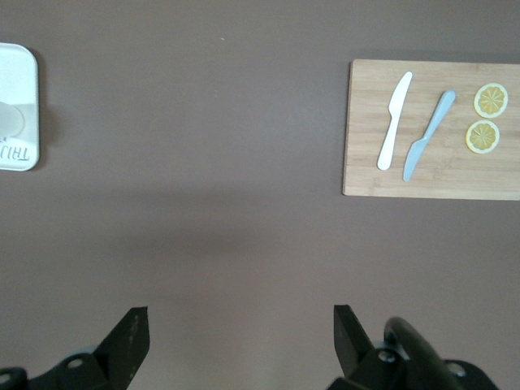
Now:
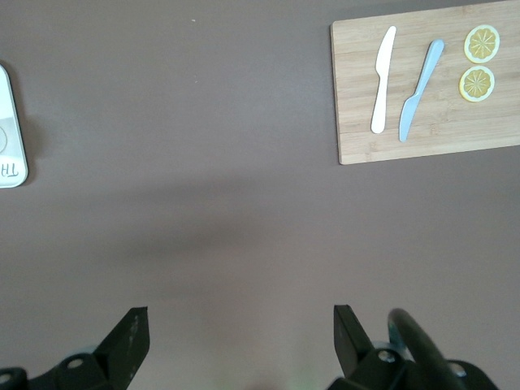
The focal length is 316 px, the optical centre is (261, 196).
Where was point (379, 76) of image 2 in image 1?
[390, 116]
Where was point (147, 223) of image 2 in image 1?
[146, 224]
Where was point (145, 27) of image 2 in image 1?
[175, 38]
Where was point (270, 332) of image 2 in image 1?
[252, 351]
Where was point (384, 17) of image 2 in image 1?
[402, 62]
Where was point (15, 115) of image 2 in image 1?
[36, 102]
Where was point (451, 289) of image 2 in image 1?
[435, 333]
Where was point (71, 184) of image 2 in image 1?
[79, 176]
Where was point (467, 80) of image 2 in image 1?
[474, 131]
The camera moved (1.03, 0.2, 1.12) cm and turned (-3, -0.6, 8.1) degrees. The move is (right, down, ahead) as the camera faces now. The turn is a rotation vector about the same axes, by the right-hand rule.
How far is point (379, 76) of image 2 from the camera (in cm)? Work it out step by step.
Match in image 1: (390, 116)
Lens distortion: small
With the camera's turn undone = (390, 116) rotated by (3, 0.6, -8.1) degrees = (382, 80)
Parallax in y = 80 - 76 = 4 px, too small to triangulate
Estimated depth ≈ 53.1 cm
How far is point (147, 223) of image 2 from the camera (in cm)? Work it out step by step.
Match in image 1: (146, 224)
Lens distortion: small
With the camera's turn undone = (146, 224) rotated by (3, 0.6, -8.1) degrees = (154, 223)
Parallax in x = 154 - 147 = 7 px, too small to triangulate
Estimated depth ≈ 58.6 cm
